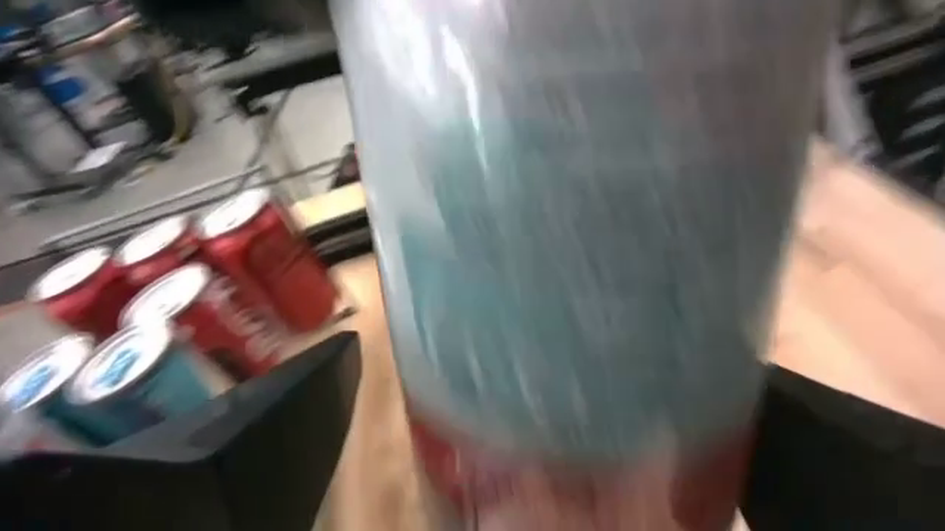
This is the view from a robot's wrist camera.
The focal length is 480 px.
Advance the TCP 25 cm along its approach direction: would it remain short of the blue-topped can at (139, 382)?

No

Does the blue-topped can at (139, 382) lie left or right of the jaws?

Left

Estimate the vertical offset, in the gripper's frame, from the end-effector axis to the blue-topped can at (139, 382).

Down 8.0 cm

